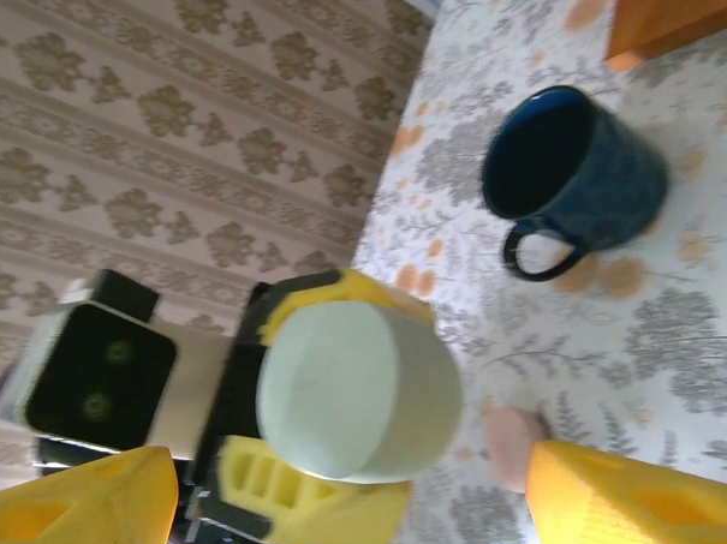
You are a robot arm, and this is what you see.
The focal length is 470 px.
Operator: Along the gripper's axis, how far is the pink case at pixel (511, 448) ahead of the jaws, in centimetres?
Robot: Only counting the approach direction, the pink case at pixel (511, 448) is forward of the fingertip plane by 17.7 centimetres.
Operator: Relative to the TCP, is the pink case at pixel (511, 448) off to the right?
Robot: Yes.
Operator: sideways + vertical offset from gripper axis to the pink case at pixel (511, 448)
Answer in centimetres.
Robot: In the gripper frame, pointing the fingers straight at the pink case at pixel (511, 448) calls for a shift of 11.6 centimetres right and 16.8 centimetres down.
